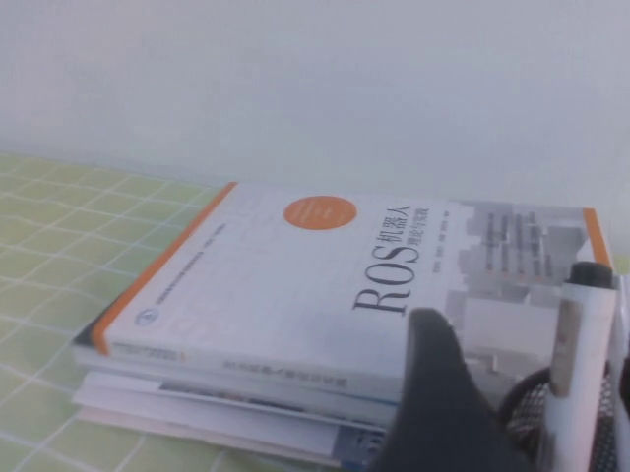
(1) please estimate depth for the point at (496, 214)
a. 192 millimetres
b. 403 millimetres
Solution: b. 403 millimetres
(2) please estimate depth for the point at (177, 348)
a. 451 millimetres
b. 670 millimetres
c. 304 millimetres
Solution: c. 304 millimetres
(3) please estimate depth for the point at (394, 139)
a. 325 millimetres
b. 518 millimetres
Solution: b. 518 millimetres
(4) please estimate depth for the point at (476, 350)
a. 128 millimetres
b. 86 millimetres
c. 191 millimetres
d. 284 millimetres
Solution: d. 284 millimetres
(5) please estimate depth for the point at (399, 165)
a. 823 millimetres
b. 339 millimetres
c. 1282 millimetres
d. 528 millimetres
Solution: d. 528 millimetres
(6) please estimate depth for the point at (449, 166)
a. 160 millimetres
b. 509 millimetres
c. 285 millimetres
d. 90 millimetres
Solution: b. 509 millimetres
